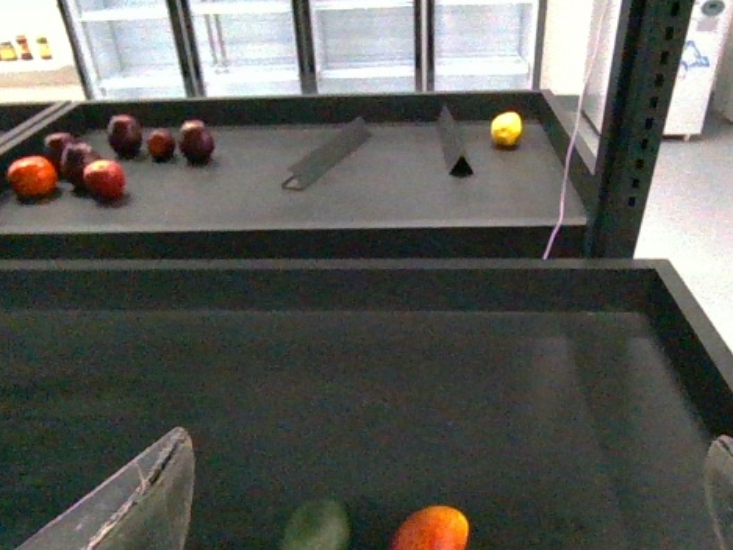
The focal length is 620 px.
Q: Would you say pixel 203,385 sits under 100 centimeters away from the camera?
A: yes
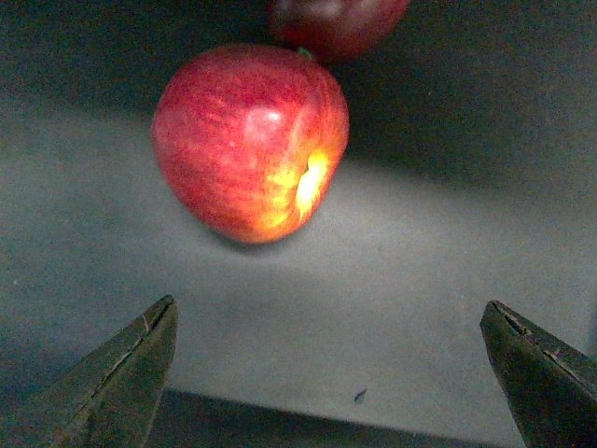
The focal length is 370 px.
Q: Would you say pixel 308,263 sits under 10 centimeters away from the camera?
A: no
